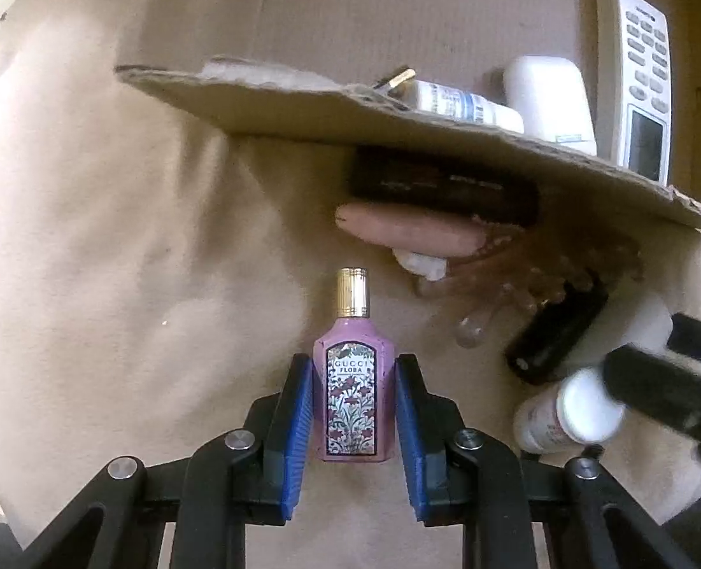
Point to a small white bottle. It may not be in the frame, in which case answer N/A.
column 460, row 103
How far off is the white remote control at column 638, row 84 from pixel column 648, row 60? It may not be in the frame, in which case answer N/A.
2.0 centimetres
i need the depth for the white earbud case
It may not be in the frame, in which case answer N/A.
13.5 centimetres
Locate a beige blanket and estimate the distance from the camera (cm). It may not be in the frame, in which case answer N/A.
column 103, row 275, 12.8 centimetres
